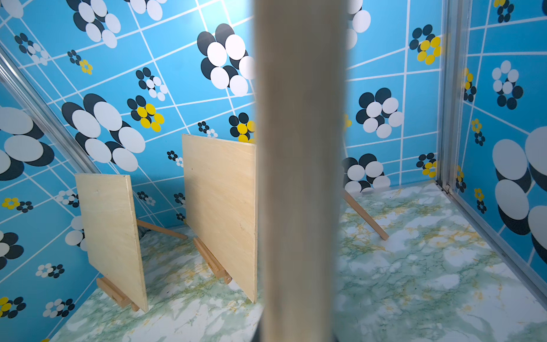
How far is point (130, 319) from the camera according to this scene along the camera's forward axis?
20.86 inches

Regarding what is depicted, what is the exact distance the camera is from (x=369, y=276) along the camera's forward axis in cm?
41.0

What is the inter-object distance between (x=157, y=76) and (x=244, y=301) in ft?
2.04

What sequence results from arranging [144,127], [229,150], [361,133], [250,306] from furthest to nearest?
[144,127]
[361,133]
[250,306]
[229,150]

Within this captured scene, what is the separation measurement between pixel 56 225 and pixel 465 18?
1.23 metres

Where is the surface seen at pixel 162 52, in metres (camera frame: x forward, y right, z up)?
(0.570, -0.308, 0.307)

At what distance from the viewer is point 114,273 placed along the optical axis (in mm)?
569

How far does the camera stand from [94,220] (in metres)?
0.62

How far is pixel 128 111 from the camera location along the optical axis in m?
0.67

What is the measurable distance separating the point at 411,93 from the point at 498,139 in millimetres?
208

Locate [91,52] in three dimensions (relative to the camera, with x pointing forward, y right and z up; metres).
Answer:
(0.599, -0.518, 0.316)

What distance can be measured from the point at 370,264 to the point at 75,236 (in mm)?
937

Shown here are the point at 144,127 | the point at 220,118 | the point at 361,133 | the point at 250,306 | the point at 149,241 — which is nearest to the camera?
the point at 250,306

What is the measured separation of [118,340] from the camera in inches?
19.35

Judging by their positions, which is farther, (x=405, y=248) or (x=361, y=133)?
(x=361, y=133)

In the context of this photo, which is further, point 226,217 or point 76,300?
point 76,300

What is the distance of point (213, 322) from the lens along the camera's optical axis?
0.45 m

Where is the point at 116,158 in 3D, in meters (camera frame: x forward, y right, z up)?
(0.759, -0.569, 0.044)

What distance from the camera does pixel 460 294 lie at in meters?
0.33

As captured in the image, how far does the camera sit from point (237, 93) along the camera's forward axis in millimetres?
588

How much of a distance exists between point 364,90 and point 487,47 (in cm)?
23.7

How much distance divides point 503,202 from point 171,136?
2.917 ft
